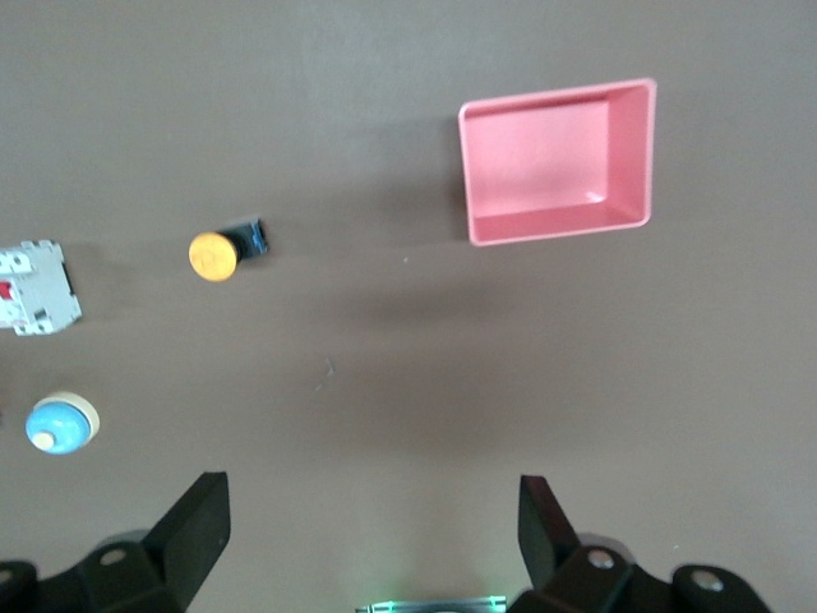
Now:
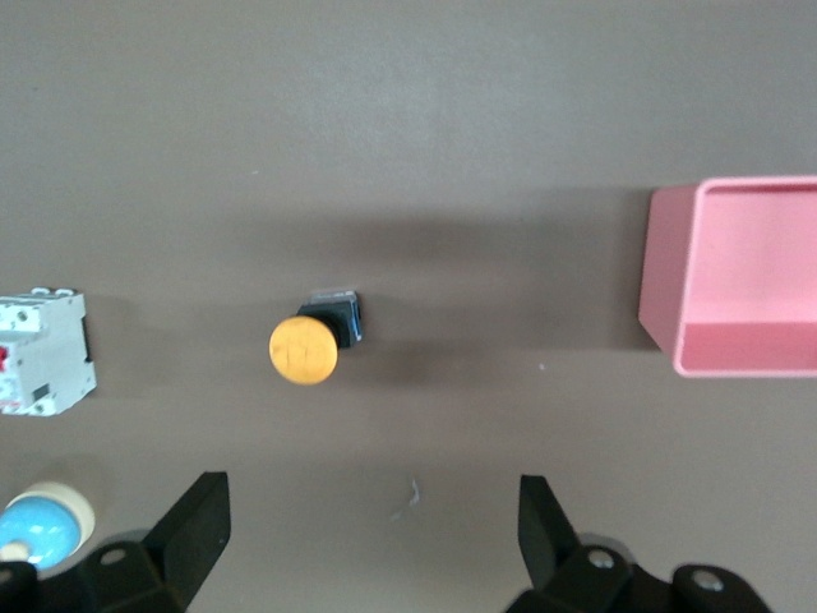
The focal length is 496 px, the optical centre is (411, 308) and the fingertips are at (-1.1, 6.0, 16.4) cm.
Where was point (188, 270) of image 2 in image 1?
[134, 216]
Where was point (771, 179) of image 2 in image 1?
[514, 98]
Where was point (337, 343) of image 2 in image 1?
[237, 251]
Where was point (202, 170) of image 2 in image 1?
[130, 139]
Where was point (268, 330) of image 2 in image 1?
[188, 246]
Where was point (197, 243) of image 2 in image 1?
[137, 195]
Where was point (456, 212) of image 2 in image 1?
[320, 150]
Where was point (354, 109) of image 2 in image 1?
[232, 81]
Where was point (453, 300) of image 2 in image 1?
[330, 216]
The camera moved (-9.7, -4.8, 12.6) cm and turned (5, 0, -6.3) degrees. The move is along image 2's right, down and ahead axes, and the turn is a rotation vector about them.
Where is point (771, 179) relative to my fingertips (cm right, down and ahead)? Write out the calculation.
Same point in image 1: (514, 98)
Lens distortion: small
Without the rotation = (514, 98) rotated by (-5, 0, 6.3) degrees = (530, 159)
Shift in x = 530 - 771 = -241 px
Pixels from centre = 530 - 411 = 119 px
Depth = (focal length × move right - pixels from centre × move ahead) / shift = (496 × (-9.7) - 119 × 12.6) / (-241) = (-4811.2 - 1499.4) / (-241) = -6310.6 / (-241) = 26.2 cm
Right of the camera ≈ 19.3 cm
Down from the camera ≈ -6.9 cm
From the fingertips = (right, down, depth) - fingertips = (19.3, -6.9, 26.2) - (-1.1, 6.0, 16.4) = (20.4, -12.9, 9.8) cm
Between the fingers? no
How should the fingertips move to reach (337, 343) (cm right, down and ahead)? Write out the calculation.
Same point in image 1: (237, 251)
Lens distortion: small
Without the rotation = (237, 251) rotated by (-5, 0, 6.3) degrees = (243, 276)
Shift in x = 243 - 337 = -94 px
Pixels from centre = 243 - 411 = -168 px
Depth = (focal length × move right - pixels from centre × move ahead) / shift = (496 × (-9.7) - (-168) × 12.6) / (-94) = (-4811.2 - (-2116.8)) / (-94) = -2694.4 / (-94) = 28.7 cm
Right of the camera = (x - centre x) × depth / focal length = (337 - 411) × 28.7 / 496 = -4.3 cm
Down from the camera = (y - centre y) × depth / focal length = (343 - 308) × 28.7 / 496 = 2.0 cm
From the fingertips = (right, down, depth) - fingertips = (-4.3, 2.0, 28.7) - (-1.1, 6.0, 16.4) = (-3.2, -4.0, 12.3) cm
Between the fingers? no
